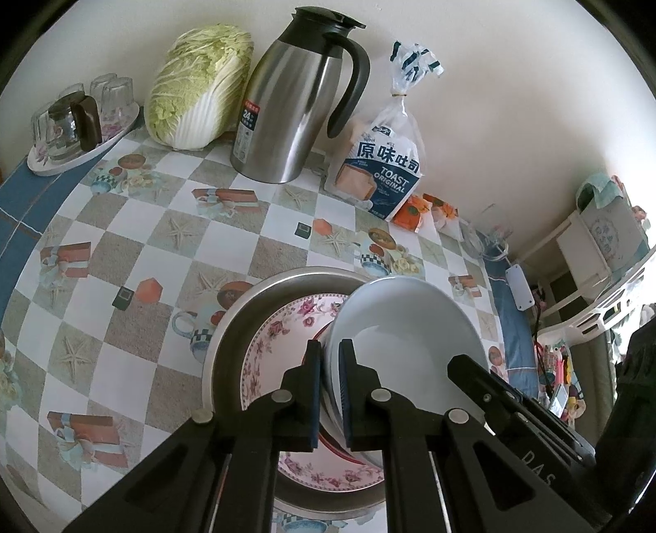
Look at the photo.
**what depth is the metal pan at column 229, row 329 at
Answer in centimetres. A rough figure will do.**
approximately 18 centimeters

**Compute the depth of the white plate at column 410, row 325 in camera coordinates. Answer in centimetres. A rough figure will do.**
approximately 16 centimeters

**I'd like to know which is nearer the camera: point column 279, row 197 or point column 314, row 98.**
point column 314, row 98

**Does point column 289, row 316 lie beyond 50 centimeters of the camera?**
nope

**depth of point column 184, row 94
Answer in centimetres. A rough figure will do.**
approximately 24 centimeters

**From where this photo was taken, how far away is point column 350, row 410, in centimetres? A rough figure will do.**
approximately 7 centimeters

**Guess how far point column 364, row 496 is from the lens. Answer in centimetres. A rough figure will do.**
approximately 14 centimeters

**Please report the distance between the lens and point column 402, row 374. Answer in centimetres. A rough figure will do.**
approximately 15 centimeters

